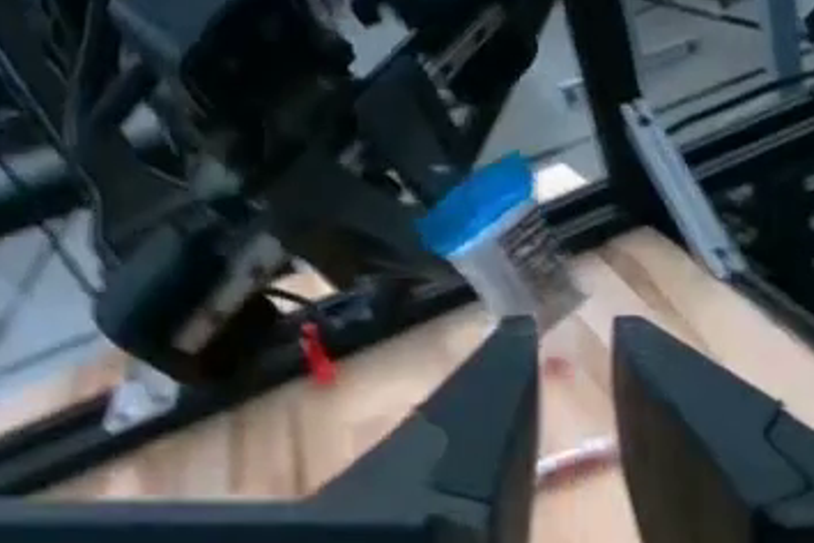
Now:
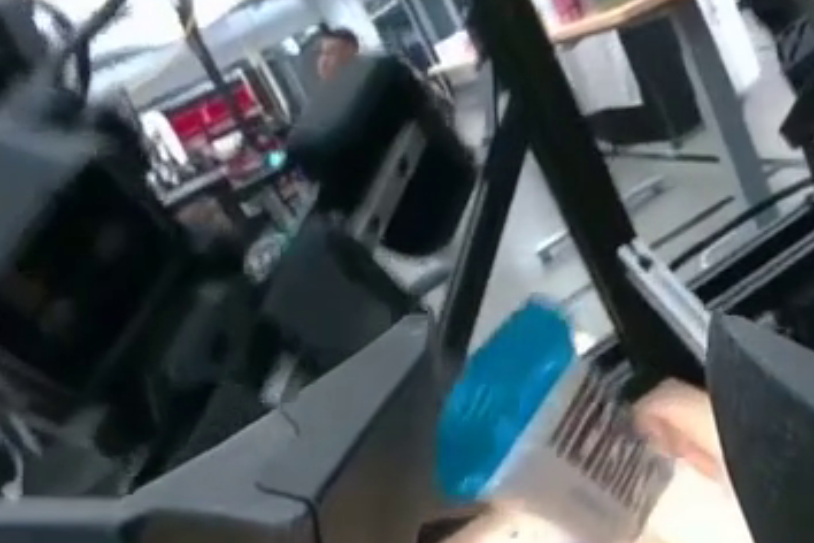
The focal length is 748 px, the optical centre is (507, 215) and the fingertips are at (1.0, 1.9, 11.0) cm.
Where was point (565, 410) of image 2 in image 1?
[513, 225]
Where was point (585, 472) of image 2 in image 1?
[515, 267]
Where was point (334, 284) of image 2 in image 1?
[407, 107]
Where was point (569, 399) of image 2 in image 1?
[517, 220]
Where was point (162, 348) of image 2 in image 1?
[280, 107]
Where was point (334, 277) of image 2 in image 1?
[409, 103]
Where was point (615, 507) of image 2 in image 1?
[528, 299]
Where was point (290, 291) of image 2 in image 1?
[376, 101]
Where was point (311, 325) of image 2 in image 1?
[383, 129]
